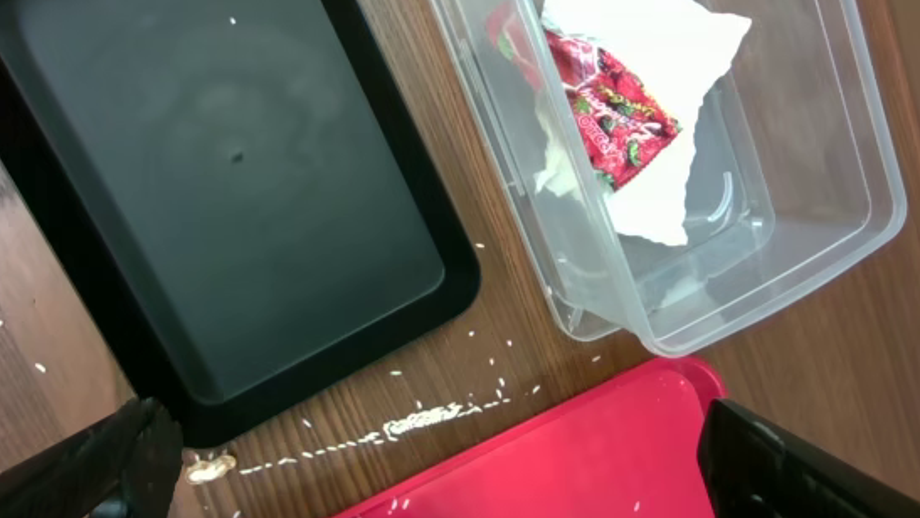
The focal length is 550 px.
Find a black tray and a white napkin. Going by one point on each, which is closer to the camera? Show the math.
Black tray: at (175, 83), depth: about 30.1 cm
White napkin: at (676, 41), depth: about 33.8 cm
Comparison: 30.1 < 33.8
Closer to the camera: black tray
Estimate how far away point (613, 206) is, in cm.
35.9
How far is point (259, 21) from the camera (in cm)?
31.1
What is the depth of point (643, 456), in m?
0.386
